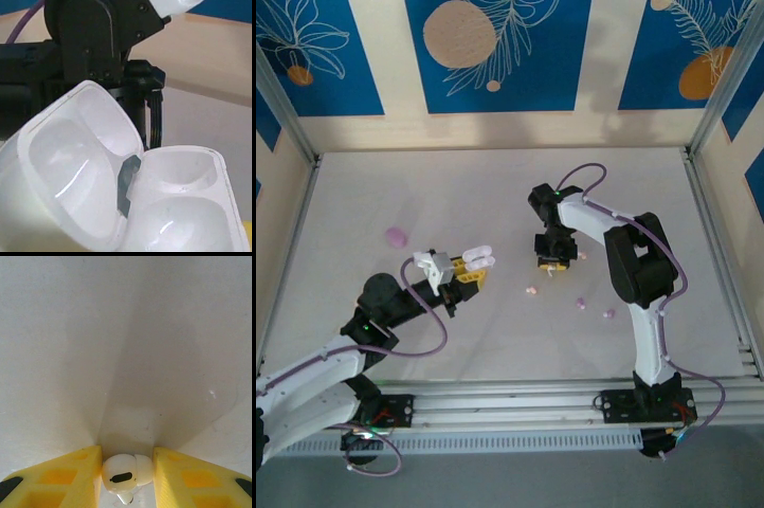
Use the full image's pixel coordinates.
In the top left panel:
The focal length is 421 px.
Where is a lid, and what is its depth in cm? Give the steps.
Position in the image: (58, 186)
Endpoints: (23, 127), (115, 249)
Apparent size = √((115 - 23)² + (249 - 127)²) = 153 px
Actual size ≈ 2.2 cm
Depth = focal length × actual size / apparent size = 421 × 2.2 / 153 = 6.1 cm
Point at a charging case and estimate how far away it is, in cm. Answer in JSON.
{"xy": [175, 245], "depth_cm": 6.0}
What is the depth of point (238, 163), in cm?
56.7
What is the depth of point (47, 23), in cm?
25.3
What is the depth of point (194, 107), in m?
0.722
